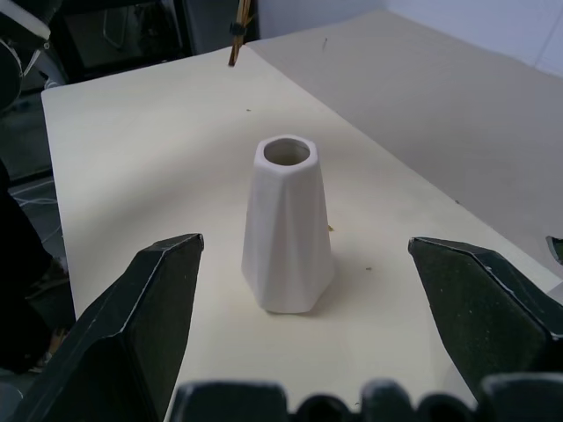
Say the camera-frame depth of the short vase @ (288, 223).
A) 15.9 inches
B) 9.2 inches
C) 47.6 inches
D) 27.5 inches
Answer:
B) 9.2 inches
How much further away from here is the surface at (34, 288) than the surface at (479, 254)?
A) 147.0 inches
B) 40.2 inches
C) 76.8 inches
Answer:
B) 40.2 inches
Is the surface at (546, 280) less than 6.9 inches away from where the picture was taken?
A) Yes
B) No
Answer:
B) No
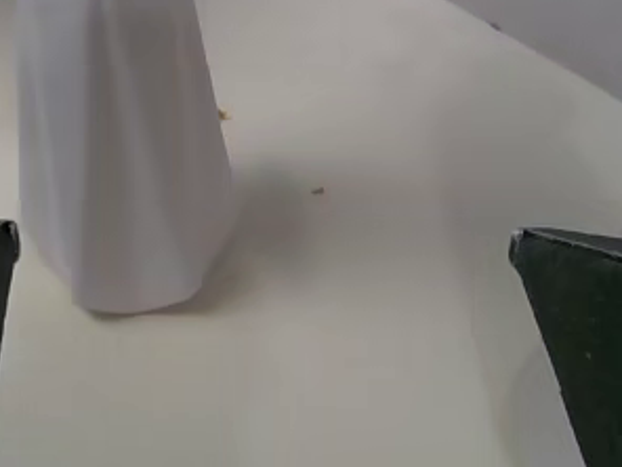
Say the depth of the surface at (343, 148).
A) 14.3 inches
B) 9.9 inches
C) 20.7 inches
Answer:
A) 14.3 inches
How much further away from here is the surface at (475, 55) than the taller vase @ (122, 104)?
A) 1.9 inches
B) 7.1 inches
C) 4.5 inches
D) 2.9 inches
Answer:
B) 7.1 inches
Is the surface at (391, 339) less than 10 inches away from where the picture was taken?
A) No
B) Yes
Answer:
A) No
